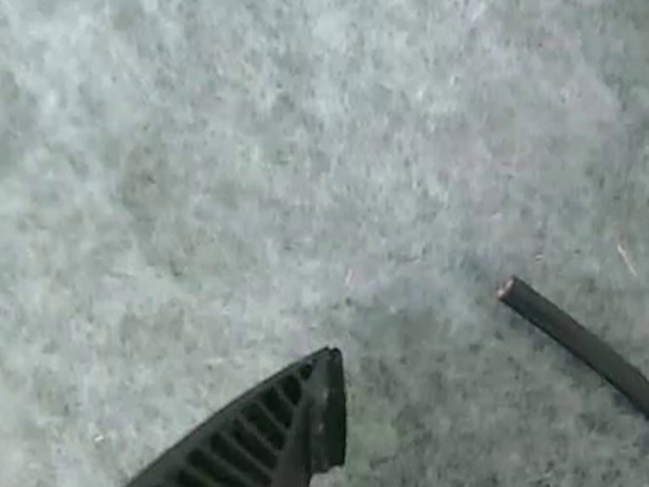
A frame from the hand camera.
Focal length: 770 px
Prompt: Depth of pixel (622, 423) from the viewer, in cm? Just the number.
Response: 15

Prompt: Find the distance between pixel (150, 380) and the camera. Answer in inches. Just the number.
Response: 6

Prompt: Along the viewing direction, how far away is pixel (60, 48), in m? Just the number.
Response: 0.15

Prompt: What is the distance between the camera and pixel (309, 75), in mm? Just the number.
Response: 150

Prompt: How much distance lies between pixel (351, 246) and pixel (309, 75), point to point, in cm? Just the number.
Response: 3

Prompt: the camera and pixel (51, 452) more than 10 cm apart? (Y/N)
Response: Y.

